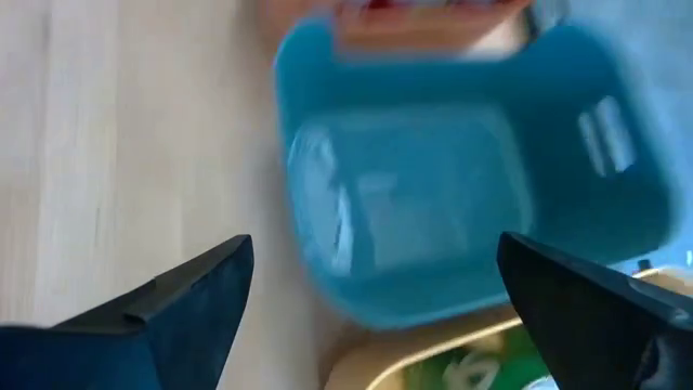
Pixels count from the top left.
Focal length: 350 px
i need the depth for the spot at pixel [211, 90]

Looks like 298 mm.

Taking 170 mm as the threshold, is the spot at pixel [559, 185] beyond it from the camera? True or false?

true

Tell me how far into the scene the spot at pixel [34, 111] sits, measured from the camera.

260 mm or so.

